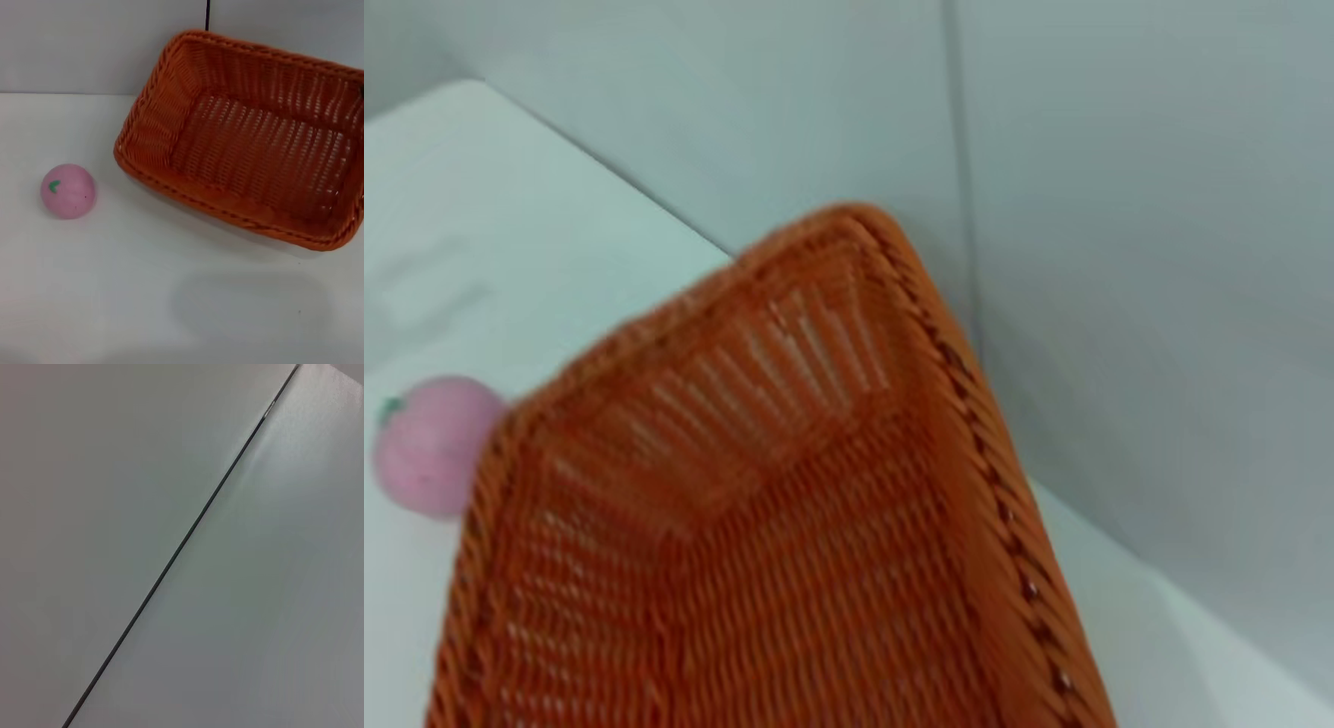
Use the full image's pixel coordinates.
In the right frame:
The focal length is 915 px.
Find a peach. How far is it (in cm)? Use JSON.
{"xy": [433, 445], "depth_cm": 43.3}
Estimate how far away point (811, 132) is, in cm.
40.6
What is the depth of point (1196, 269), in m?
0.281
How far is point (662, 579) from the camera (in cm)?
43.5
